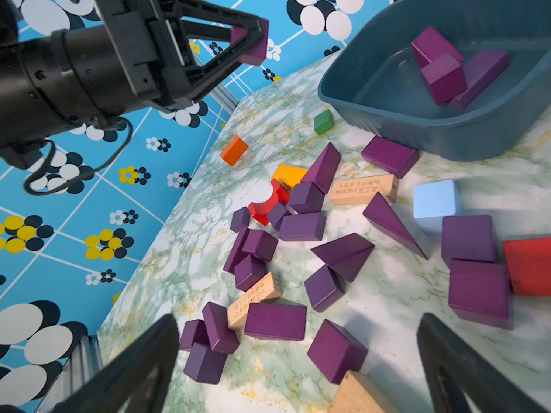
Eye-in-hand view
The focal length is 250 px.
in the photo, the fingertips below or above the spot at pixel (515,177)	below
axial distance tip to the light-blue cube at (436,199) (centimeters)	10.8
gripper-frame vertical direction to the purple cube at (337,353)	down
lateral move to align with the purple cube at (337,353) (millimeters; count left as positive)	-33
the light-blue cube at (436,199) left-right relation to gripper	right
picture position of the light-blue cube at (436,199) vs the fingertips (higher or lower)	higher
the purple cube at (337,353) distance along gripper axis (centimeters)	4.8
